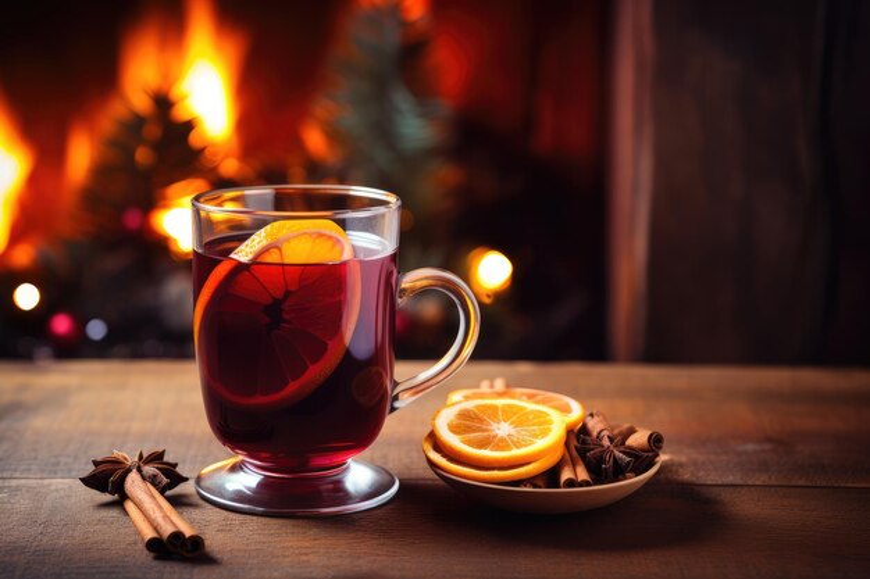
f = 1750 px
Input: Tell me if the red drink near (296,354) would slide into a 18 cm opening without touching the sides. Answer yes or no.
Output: Yes.
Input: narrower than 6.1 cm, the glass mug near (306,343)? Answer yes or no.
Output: No.
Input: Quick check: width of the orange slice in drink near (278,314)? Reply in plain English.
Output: The orange slice in drink near (278,314) measures 6.2 cm across.
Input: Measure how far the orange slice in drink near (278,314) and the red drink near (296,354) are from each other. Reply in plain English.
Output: The real-world distance between the orange slice in drink near (278,314) and the red drink near (296,354) is approximately 1.8 cm.
